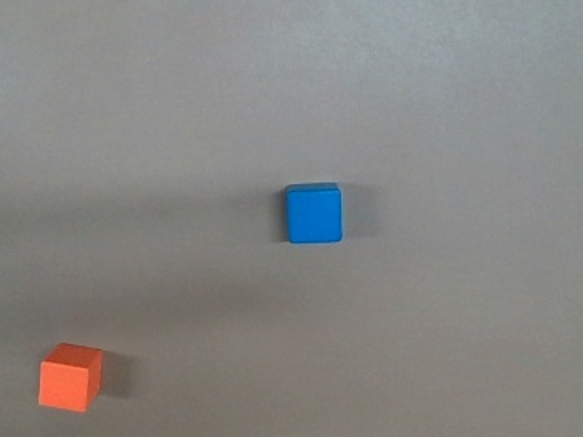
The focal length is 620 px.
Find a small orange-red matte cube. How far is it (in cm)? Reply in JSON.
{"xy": [71, 372], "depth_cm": 62.3}
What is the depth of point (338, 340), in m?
0.649
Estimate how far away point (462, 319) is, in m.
0.636
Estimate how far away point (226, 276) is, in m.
0.641
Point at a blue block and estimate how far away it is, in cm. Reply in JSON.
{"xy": [313, 204], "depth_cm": 57.1}
